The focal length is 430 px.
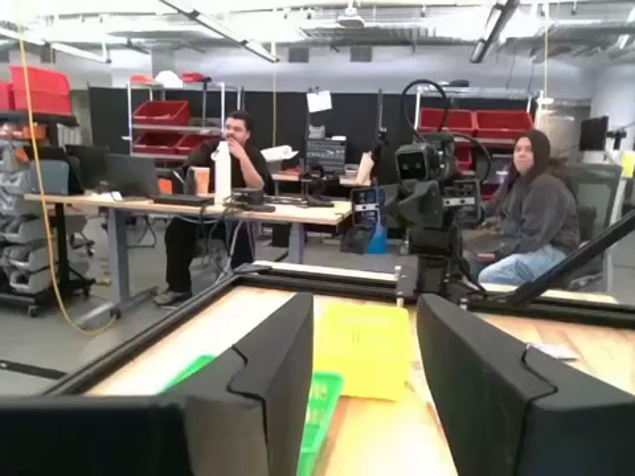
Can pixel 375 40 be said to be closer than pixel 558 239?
No

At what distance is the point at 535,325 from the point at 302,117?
4337mm

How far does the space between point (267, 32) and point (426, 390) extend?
4.54m

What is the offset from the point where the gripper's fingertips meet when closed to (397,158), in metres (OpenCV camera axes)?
(0.103, -0.136, 0.512)

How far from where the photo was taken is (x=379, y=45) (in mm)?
4515

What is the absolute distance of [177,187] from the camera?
100.57 inches

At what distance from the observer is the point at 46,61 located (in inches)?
190.13

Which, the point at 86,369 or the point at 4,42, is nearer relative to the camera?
the point at 86,369

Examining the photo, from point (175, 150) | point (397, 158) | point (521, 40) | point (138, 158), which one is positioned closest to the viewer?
point (397, 158)

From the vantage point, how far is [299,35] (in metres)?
4.38

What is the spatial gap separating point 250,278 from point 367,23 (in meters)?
3.97

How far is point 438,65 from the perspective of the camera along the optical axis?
4446 millimetres

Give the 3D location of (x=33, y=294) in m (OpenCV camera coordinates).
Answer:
(-1.775, 0.352, 2.703)

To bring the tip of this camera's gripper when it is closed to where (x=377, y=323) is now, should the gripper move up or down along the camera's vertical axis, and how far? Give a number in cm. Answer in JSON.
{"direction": "down", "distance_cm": 9.6}

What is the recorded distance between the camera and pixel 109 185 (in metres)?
2.51

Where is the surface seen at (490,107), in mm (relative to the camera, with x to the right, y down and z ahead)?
(1772, -1337, 4346)

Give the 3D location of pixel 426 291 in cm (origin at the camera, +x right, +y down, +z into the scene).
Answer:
(19.2, 9.4, 75.0)

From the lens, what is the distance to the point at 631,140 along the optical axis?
363.8cm

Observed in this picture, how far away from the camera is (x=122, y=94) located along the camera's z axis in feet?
16.12

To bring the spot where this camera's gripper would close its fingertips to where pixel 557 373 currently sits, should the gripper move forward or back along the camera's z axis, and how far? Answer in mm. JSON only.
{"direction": "back", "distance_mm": 46}

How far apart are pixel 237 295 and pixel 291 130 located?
13.784 feet

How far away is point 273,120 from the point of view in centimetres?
479.2

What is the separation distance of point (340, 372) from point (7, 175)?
2.80m

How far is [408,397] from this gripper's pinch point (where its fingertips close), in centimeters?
40.2

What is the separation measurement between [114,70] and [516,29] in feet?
14.09

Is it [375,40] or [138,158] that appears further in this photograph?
[375,40]

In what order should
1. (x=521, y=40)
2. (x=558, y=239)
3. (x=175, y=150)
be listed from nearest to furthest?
(x=558, y=239) → (x=521, y=40) → (x=175, y=150)
